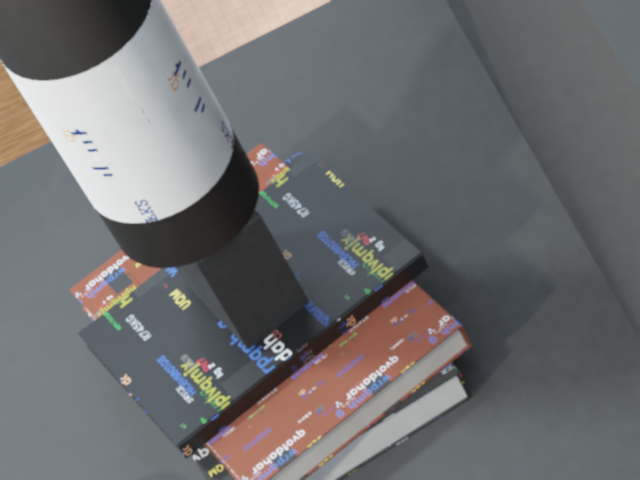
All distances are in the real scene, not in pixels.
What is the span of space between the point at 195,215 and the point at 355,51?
0.330 metres

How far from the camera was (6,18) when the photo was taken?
47.96 inches

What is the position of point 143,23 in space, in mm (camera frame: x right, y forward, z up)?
(-90, 1253, 111)

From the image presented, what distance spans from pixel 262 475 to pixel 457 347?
134 mm

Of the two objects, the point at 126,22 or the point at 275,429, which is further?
the point at 275,429

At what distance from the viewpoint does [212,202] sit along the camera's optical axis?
1.333 meters

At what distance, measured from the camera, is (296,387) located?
54.98 inches

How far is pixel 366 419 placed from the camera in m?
1.383

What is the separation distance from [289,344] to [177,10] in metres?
1.549

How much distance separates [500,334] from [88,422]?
0.262 metres

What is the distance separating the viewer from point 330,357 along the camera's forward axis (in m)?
1.402

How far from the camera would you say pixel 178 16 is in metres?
2.899

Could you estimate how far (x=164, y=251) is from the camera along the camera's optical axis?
1.347 m

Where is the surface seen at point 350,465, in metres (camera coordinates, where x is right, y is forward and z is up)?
(0.017, 1.400, -0.129)

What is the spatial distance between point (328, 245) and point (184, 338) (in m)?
0.100

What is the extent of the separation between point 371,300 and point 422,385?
58 mm

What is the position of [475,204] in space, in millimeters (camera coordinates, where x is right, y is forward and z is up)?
(95, 1502, 22)

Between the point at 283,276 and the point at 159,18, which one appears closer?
the point at 159,18

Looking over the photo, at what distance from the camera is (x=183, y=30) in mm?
2880

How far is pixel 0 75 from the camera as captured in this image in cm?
259.1
